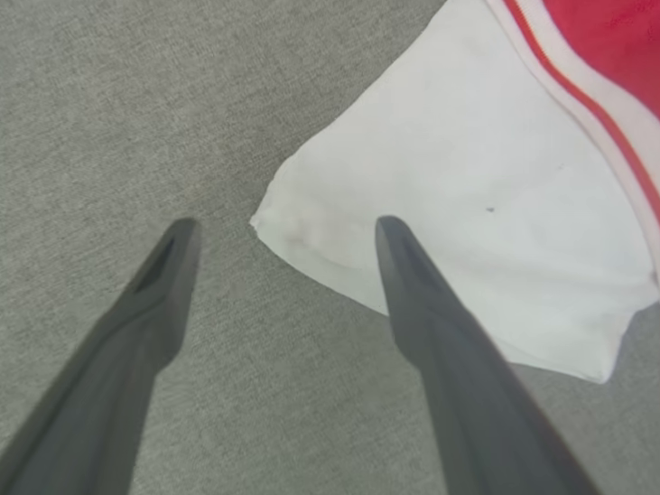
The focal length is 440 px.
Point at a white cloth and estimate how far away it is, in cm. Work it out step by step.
Pixel: (457, 153)
Edges: (355, 103), (615, 363)
Span in pixels = sqrt((615 - 355)**2 + (363 - 103)**2) = 368 px
Actual span ~ 13.1 cm
Distance from the camera = focal length * actual span / span in pixels = 440 * 13.1 / 368 = 15.7 cm
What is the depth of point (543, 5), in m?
0.161
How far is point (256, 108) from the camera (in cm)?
16.7
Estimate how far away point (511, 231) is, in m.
0.155
